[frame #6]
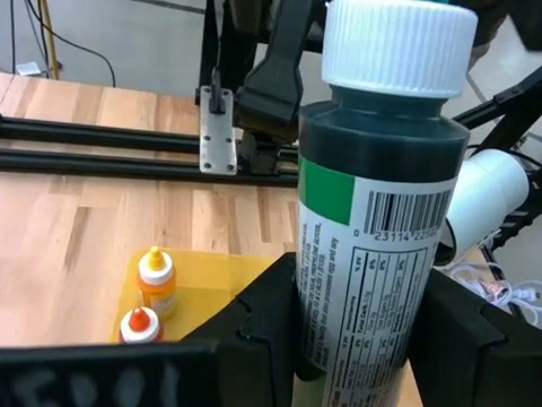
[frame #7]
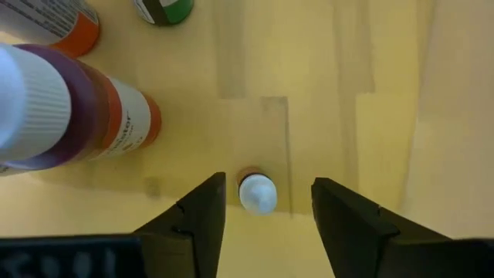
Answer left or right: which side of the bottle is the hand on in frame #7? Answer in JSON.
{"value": "right"}

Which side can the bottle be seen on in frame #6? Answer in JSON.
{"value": "right"}

